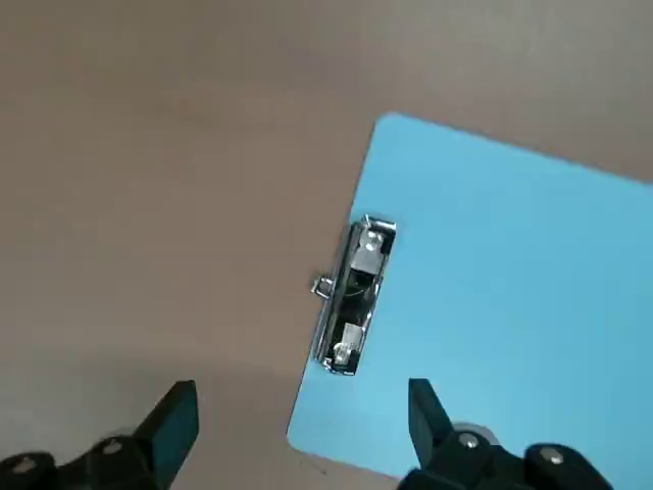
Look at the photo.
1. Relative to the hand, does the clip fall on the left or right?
right
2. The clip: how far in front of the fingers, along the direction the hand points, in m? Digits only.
0.09
